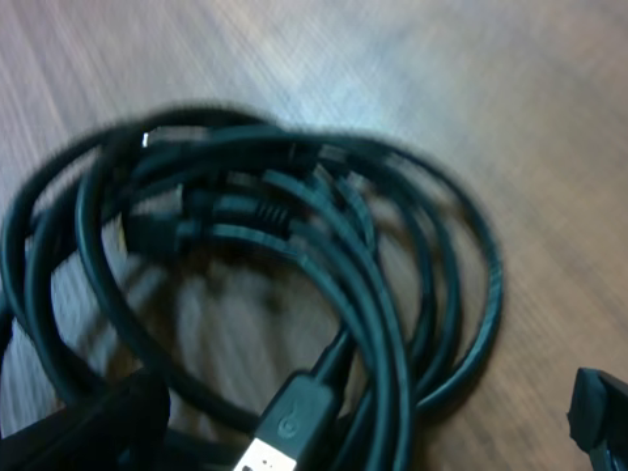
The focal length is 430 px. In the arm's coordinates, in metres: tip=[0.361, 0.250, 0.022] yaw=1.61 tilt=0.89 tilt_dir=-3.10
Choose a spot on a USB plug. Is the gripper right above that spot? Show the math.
USB plug: pixel (295, 425)
Where the gripper would land: (376, 395)
Offset right in the picture ≈ -0.018 m
Offset up in the picture ≈ -0.007 m
Picture right, in the arm's axes = (cos(yaw), sin(yaw)) = (cos(1.61), sin(1.61)) = (-0.039, 0.999)
Picture up, in the arm's axes = (-sin(yaw), cos(yaw)) = (-0.999, -0.039)
Move = offset right × picture right + offset up × picture up = -0.018 × (-0.039, 0.999) + (-0.007) × (-0.999, -0.039) = (0.008, -0.018) m
Target = tip + move = (0.361, 0.250) + (0.008, -0.018) = (0.369, 0.232) m
Length of the move = √(0.008² + (-0.018)²) = 0.01970 m
Lined up (within 0.02 m)? 0.01970 < 0.02, so yes
